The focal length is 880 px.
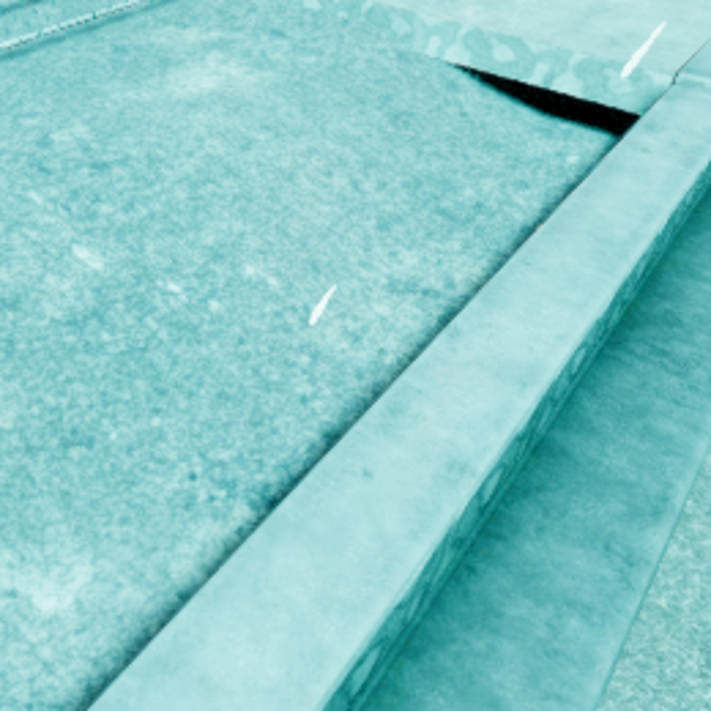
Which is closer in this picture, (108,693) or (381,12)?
(108,693)

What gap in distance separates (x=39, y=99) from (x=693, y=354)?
300cm

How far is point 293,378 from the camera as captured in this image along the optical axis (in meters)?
3.20

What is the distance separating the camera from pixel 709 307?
3386 mm

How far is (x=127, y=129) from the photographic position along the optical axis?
3.84 meters

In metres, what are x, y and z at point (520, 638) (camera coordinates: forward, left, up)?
(2.26, -0.35, -0.61)

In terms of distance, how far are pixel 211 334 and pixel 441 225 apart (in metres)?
1.38

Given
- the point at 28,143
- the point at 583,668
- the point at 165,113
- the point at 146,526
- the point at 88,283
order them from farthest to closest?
the point at 165,113
the point at 28,143
the point at 88,283
the point at 146,526
the point at 583,668

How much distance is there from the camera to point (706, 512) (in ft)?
9.01

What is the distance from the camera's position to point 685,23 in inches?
207

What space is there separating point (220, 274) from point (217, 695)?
6.30 ft

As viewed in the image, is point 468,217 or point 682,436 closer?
point 682,436

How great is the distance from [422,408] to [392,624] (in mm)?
581

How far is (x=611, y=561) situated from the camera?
2.47 metres

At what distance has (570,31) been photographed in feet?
16.4

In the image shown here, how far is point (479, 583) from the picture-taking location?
2351 mm

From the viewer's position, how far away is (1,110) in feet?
12.6

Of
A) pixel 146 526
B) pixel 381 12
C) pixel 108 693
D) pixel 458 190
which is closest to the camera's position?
pixel 108 693

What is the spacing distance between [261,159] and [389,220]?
649 millimetres

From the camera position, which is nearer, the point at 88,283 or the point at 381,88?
the point at 88,283

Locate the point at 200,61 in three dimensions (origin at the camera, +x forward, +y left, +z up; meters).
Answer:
(4.54, 0.84, 1.61)

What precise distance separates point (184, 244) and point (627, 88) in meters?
2.63

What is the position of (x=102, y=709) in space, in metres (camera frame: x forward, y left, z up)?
(1.72, 0.48, -0.64)
